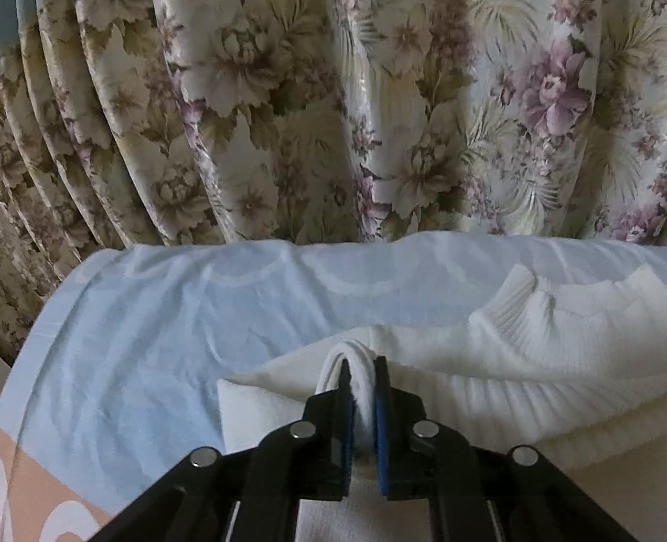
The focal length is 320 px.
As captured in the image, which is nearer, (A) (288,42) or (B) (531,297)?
(B) (531,297)

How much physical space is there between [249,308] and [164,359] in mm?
72

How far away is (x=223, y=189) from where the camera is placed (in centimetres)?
40.1

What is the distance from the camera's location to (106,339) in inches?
8.32

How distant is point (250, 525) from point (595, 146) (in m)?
0.553

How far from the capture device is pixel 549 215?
34.4 cm

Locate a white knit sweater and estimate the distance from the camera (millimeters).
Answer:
[595, 357], 141 millimeters

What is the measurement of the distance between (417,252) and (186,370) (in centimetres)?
18.4

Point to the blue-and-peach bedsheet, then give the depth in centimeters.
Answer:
(150, 336), 21.1 centimeters

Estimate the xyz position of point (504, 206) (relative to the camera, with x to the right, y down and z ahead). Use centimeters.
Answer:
(24.3, -9.5, 41.1)

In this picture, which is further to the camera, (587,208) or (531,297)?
(587,208)

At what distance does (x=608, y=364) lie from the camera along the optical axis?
13.5 cm

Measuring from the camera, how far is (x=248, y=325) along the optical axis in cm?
20.9

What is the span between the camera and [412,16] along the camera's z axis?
279mm

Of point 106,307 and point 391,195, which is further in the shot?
point 391,195

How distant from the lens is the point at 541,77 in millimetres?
250

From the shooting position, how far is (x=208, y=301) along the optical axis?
22.9 centimetres

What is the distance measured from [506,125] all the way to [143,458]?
0.492m

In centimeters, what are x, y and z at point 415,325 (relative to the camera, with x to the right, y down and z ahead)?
(4.9, 3.3, 19.1)
